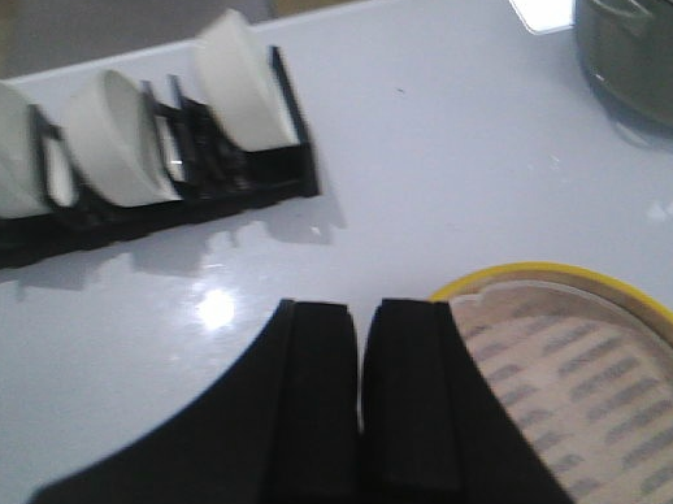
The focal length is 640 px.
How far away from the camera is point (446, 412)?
0.09 metres

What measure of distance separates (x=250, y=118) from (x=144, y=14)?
75.2cm

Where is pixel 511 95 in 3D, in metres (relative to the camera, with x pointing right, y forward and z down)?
(0.183, 0.650, -0.163)

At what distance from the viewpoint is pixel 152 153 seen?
1.786ft

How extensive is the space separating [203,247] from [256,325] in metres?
0.09

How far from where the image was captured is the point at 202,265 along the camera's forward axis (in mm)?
568

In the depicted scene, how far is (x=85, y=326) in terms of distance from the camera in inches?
21.50

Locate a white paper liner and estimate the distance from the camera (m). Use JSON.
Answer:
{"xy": [594, 415], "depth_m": 0.410}

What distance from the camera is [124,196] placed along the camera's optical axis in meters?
0.54

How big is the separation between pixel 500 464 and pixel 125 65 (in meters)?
0.69

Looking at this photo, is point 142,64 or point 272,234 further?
point 142,64

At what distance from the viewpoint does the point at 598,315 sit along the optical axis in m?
0.43

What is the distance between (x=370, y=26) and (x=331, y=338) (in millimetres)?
656

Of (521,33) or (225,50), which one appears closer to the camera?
(225,50)

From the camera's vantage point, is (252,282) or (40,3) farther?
(40,3)

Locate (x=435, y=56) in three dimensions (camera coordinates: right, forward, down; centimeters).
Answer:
(10.8, 67.8, -21.3)

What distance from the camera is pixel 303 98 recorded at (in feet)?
2.15

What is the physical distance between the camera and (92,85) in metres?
0.50
